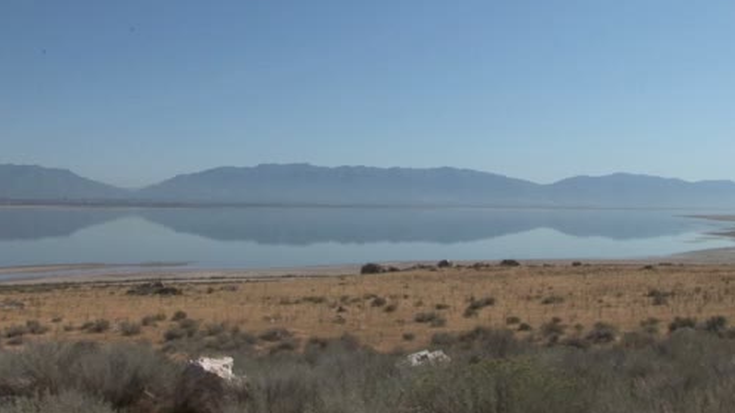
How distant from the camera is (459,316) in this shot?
864 inches

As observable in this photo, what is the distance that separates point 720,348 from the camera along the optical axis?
11145mm

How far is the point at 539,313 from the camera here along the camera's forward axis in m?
22.1

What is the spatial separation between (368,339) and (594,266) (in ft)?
98.3

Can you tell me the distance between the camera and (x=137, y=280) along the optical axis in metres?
41.9

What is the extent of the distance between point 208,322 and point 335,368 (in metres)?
12.2

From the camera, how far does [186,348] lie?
15573 millimetres

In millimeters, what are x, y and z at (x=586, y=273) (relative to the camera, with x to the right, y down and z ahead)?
(10835, 3323, 37130)

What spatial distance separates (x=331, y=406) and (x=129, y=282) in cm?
3669

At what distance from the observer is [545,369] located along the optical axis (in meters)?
6.03

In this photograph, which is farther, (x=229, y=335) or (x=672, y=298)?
(x=672, y=298)

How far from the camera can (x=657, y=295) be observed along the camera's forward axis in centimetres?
2500

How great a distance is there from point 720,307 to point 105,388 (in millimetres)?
18906

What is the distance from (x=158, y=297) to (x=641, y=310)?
18.0 m

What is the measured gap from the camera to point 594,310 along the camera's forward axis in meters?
22.3

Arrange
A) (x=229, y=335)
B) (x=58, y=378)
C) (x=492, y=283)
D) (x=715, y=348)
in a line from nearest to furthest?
(x=58, y=378)
(x=715, y=348)
(x=229, y=335)
(x=492, y=283)

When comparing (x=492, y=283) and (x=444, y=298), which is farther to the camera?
(x=492, y=283)

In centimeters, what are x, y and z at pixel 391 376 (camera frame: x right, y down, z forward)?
(25, 176, 781)

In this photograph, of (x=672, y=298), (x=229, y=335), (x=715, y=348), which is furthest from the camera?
(x=672, y=298)

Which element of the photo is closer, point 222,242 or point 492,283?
point 492,283

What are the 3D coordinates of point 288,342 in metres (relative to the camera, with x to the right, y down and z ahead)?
(-1.70, 2.95, 16.40)

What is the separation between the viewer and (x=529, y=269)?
4175 cm

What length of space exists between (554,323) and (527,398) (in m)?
14.1
